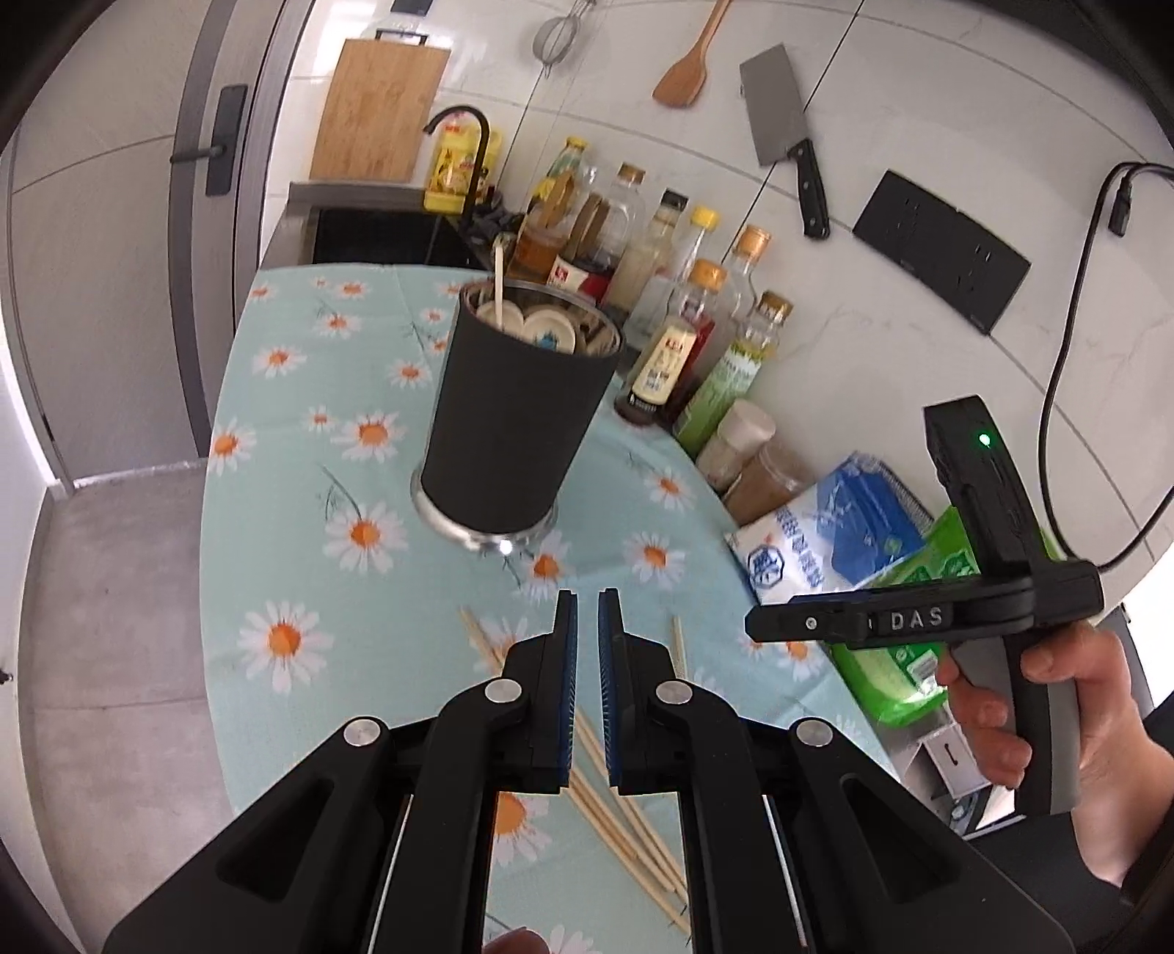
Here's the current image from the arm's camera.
1. is a 19 centimetres opening between the fingers wide enough for the black holder near 514,419? Write 1 for yes and 0 for no.
1
2. the spot where the chopsticks near 627,842 is: what camera-relative move (left/right, up/down, forward/back) gets the black holder near 514,419 there?
right: 6.4 centimetres, then down: 24.6 centimetres, then back: 4.4 centimetres
